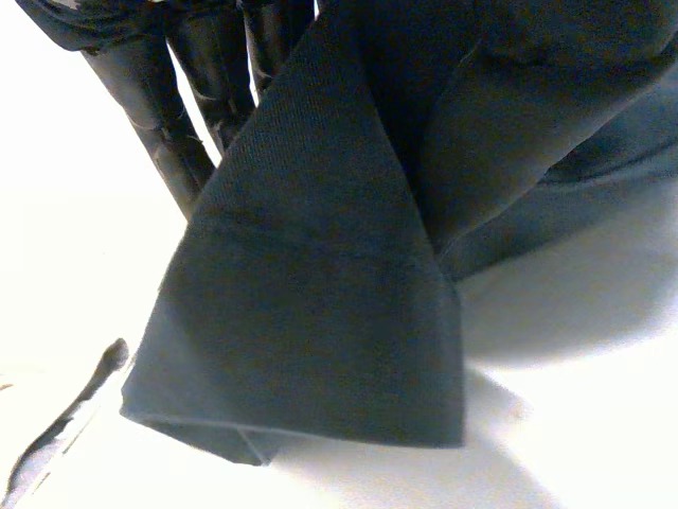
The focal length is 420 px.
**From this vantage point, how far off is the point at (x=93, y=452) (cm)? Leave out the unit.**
30.5

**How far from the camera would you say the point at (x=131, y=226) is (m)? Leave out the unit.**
0.628

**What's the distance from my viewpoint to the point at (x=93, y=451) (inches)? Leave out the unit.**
12.1

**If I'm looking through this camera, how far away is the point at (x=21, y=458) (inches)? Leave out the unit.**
12.9

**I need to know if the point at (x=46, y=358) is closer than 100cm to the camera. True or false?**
true

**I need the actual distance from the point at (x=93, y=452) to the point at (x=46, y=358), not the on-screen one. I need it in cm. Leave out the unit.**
38.3

